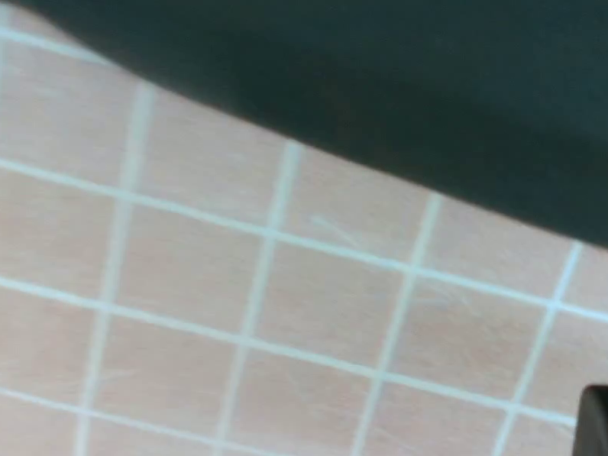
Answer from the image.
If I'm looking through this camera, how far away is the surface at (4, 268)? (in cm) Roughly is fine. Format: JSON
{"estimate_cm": 24}
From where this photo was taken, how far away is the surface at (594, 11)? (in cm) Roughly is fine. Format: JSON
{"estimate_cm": 19}
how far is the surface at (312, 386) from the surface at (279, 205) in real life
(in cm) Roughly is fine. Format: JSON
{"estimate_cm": 6}
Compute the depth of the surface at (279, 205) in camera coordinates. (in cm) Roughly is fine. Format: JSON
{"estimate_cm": 23}
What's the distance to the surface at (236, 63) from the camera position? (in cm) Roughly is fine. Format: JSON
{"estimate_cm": 21}
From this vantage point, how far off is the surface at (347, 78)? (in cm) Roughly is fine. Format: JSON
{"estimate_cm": 21}
